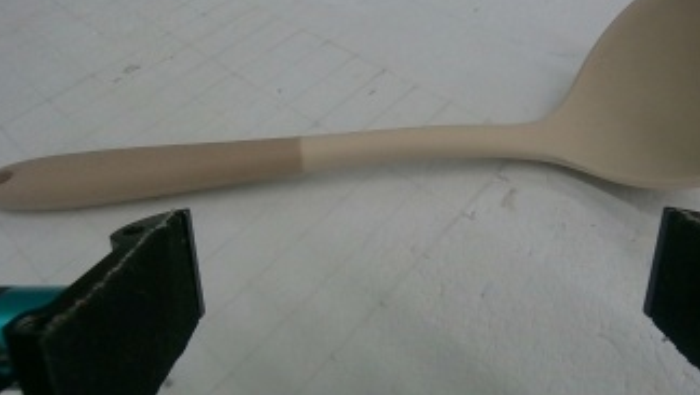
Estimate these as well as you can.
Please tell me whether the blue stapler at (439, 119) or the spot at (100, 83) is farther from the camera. not found
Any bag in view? nope
Calculate the distance from the spot at (370, 206) to the spot at (618, 104). Answer in m. Round it. approximately 0.11 m
Is there a ladle in this image? yep
